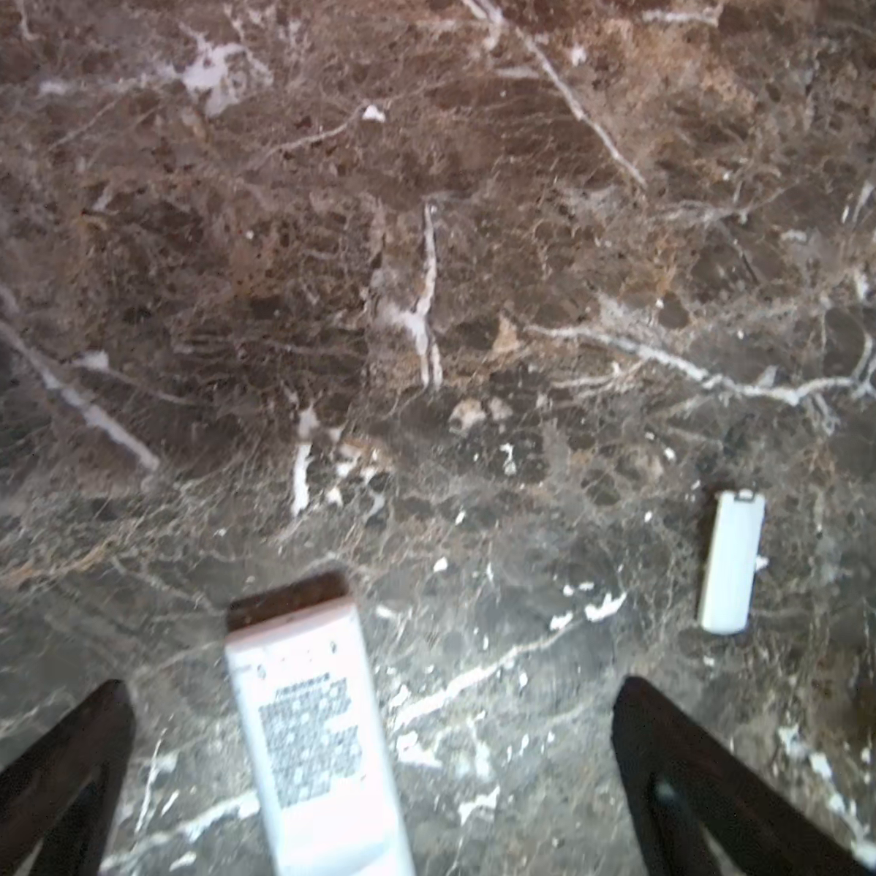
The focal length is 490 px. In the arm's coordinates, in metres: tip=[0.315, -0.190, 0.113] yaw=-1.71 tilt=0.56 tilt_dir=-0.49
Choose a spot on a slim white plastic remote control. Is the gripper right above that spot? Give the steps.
Slim white plastic remote control: pixel (297, 659)
Spot straight below the gripper: (309, 577)
Offset right in the picture ~ -0.005 m
Offset up in the picture ~ -0.023 m
Picture right, in the arm's axes = (cos(yaw), sin(yaw)) = (cos(-1.71), sin(-1.71)) = (-0.139, -0.990)
Picture up, in the arm's axes = (-sin(yaw), cos(yaw)) = (0.990, -0.139)
Move = offset right * picture right + offset up * picture up = -0.005 * (-0.139, -0.990) + (-0.023) * (0.990, -0.139) = (-0.022, 0.008) m
New position = tip + move = (0.315, -0.190) + (-0.022, 0.008) = (0.293, -0.182) m
Length of the move = sqrt((-0.022)**2 + 0.008**2) = 0.023 m
Lined up (within 0.02 m)? 0.023 >= 0.02, so no
